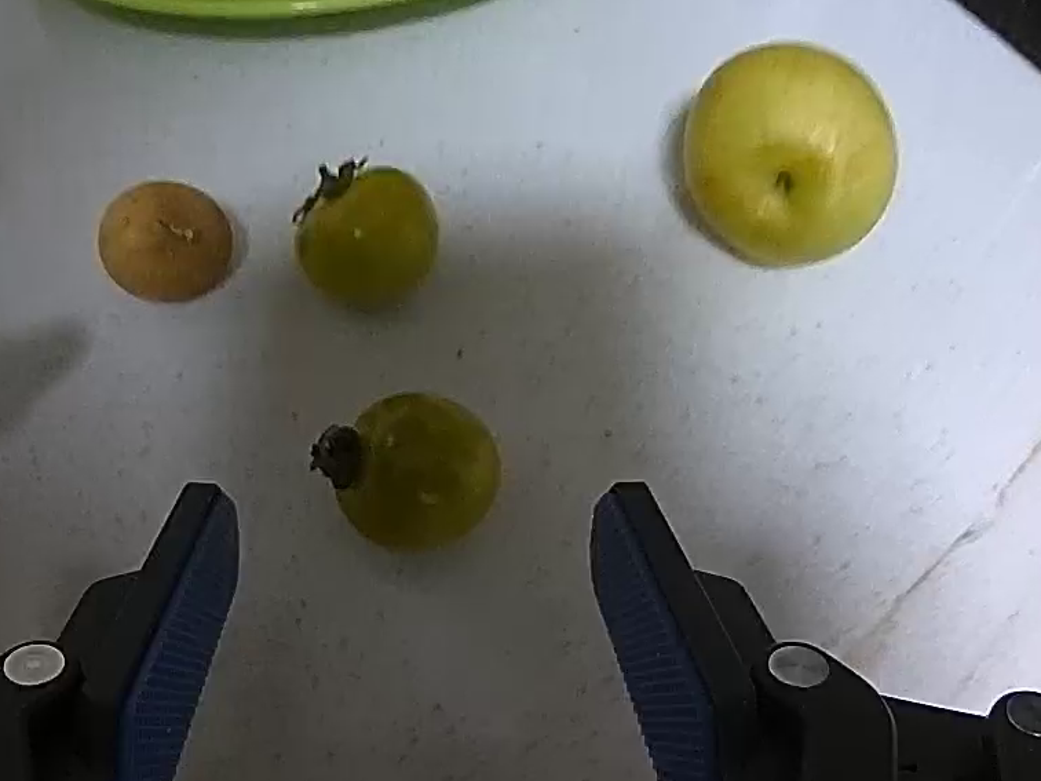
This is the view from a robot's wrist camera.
As the camera sees it, on which side, left or right, is the small brown fruit at (161, 236) free to be touched without a sideways swipe also catching the green apple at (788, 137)?
Left

Where, left or right, would the green apple be in a left-right mirrored copy of the picture?
Left

Going by the picture, should the small brown fruit at (161, 236) be shifted left or right to make it more off-centre?
Left

